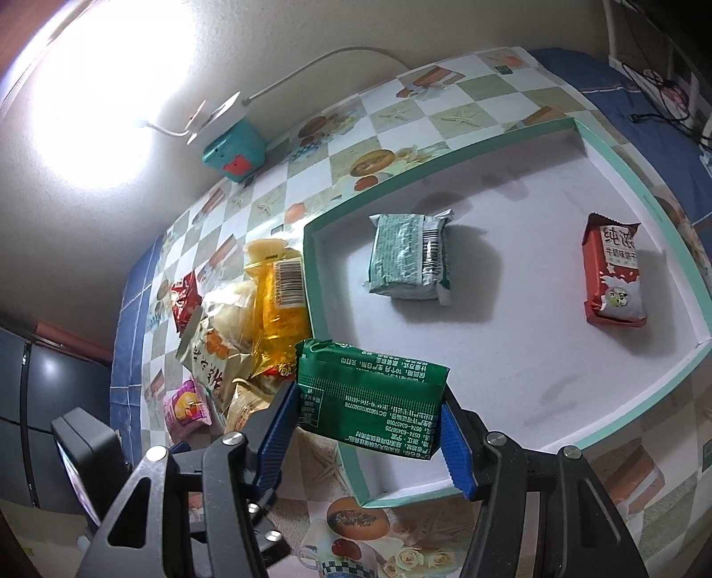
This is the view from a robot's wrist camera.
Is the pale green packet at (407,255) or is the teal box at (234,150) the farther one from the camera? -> teal box
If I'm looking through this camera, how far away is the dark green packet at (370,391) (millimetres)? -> 105
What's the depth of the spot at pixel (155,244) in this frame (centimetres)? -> 53.3
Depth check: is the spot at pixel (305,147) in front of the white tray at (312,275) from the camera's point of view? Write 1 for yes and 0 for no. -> 0
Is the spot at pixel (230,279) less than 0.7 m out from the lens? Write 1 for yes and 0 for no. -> 1
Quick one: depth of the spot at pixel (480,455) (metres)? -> 0.068
